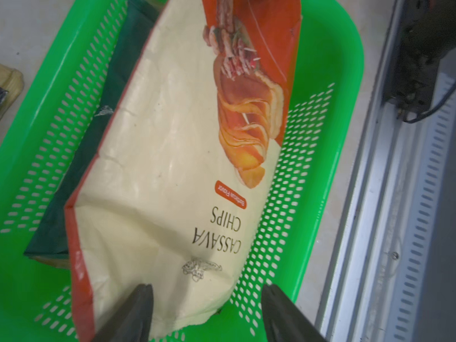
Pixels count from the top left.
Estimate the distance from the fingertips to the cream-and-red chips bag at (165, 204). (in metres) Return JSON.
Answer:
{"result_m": 0.042}
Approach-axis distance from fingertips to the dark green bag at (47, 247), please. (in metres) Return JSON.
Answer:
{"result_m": 0.058}
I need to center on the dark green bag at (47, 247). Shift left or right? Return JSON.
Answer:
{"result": "left"}
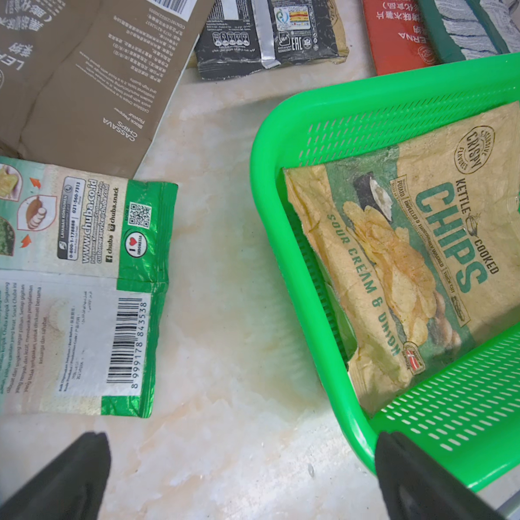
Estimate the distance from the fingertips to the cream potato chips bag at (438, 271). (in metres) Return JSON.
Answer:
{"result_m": 0.276}
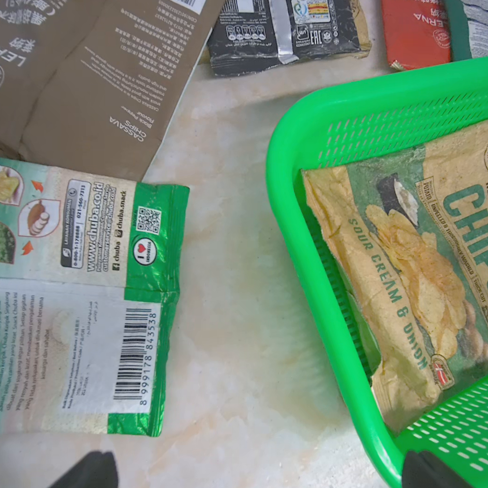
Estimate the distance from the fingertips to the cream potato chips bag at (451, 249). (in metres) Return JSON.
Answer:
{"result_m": 0.272}
